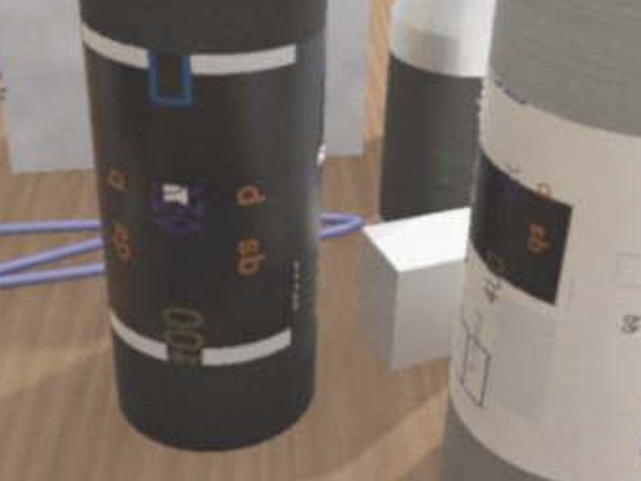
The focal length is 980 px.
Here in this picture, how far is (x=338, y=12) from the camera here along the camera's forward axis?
1.715 feet

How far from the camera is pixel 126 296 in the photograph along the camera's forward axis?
0.336 meters

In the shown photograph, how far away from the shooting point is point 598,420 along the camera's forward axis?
10.91 inches

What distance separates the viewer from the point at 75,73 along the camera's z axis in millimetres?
514

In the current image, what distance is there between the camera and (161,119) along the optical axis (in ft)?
0.960

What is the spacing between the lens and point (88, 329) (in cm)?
42.1

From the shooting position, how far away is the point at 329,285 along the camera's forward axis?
453 millimetres

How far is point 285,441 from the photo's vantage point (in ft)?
1.194

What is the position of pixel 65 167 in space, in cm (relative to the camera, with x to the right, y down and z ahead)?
(-13.5, -3.9, 53.9)

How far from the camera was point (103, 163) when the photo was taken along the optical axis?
31.6 centimetres
